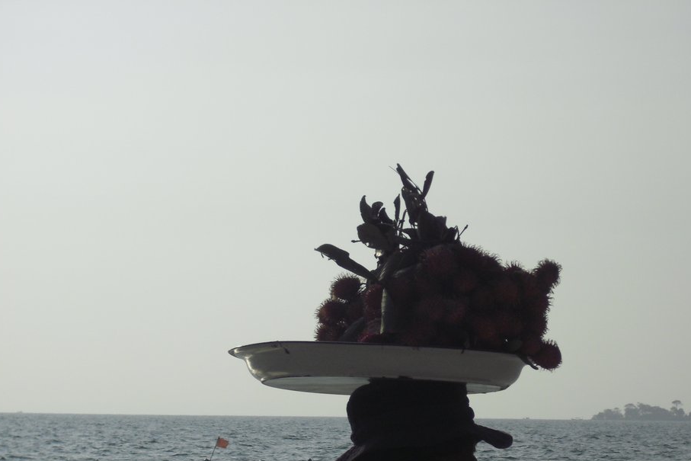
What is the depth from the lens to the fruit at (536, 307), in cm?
410.0
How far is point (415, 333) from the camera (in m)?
3.947
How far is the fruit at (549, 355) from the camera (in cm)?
406.0
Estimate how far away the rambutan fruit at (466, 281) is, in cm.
413.0
